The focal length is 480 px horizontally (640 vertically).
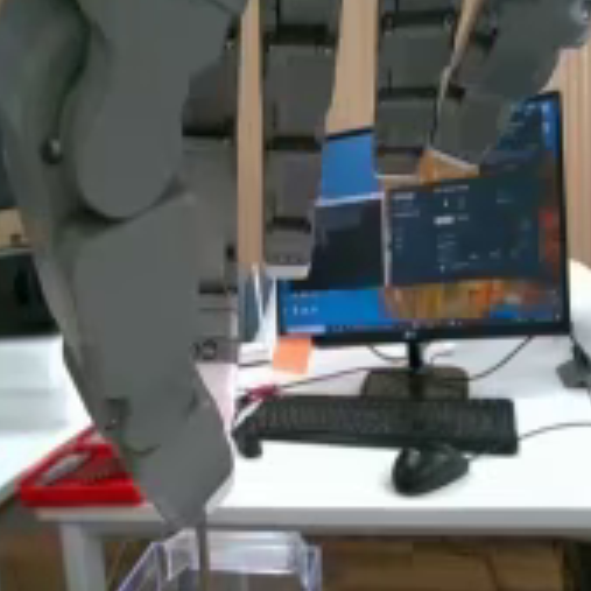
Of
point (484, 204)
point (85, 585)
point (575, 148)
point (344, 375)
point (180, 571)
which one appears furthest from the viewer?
point (575, 148)

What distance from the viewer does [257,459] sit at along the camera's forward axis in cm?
73.5

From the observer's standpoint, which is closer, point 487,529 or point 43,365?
point 487,529

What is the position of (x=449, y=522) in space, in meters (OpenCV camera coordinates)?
(0.180, 0.201, 0.561)

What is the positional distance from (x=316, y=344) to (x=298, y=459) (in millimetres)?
291

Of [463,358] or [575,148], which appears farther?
[575,148]

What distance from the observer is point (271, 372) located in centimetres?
117.6

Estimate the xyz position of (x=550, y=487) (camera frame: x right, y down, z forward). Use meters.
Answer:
(0.308, 0.176, 0.581)

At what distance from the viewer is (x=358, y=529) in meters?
0.596

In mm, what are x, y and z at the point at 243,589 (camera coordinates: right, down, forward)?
(-32, 136, 288)

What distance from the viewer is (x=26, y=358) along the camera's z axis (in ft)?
3.112

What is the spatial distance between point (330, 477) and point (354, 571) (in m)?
1.304

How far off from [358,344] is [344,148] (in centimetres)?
29.9

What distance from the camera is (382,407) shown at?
2.720ft

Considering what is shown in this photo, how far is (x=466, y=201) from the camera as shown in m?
0.901

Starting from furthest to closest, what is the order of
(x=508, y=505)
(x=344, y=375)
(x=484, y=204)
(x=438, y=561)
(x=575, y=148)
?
(x=575, y=148)
(x=438, y=561)
(x=344, y=375)
(x=484, y=204)
(x=508, y=505)

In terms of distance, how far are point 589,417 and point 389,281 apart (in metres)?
0.371

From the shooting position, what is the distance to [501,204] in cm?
88.1

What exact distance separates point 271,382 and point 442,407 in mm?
419

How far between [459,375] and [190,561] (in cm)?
76.8

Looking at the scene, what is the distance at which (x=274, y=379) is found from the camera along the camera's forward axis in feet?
3.657

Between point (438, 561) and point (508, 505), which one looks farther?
point (438, 561)

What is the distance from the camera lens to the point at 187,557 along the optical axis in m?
0.293
